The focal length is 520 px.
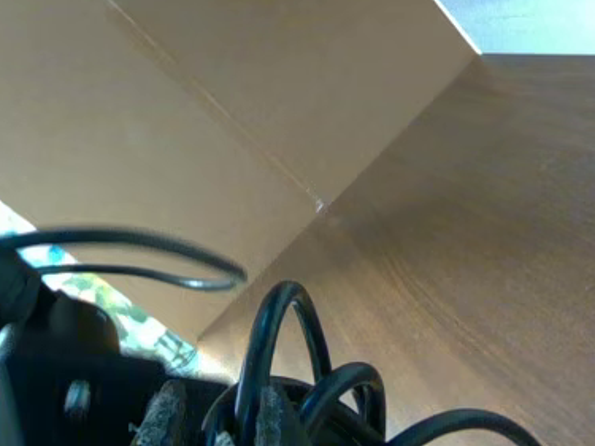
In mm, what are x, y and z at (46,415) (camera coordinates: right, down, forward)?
(-59, 46, 114)

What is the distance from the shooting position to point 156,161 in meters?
0.950

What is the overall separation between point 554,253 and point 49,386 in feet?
1.902

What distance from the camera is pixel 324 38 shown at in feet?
3.154

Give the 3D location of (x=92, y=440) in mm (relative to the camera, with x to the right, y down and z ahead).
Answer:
(-49, 52, 117)

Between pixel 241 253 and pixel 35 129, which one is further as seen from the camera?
pixel 241 253

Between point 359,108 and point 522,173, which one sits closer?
point 522,173

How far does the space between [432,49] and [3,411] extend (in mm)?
1030

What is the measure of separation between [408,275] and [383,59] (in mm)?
461

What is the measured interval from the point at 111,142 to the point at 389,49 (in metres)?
0.545

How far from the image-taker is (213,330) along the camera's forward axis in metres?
1.053

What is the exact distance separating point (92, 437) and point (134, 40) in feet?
2.880

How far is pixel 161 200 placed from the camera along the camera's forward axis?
97.5cm

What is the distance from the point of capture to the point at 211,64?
923 mm

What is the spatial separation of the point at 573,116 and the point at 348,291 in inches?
15.02

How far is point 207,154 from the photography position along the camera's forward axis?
3.180ft

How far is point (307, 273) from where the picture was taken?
0.940 metres

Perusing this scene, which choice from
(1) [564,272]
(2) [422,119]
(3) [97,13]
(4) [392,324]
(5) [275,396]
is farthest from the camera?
(2) [422,119]

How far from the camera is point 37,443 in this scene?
10.8 cm

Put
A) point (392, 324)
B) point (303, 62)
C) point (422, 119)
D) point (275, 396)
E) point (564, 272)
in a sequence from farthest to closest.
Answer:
point (422, 119), point (303, 62), point (392, 324), point (564, 272), point (275, 396)

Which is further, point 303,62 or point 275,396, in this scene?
point 303,62

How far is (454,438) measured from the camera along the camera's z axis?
519mm

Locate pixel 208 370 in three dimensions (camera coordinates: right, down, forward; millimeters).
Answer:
(-169, 279, 957)
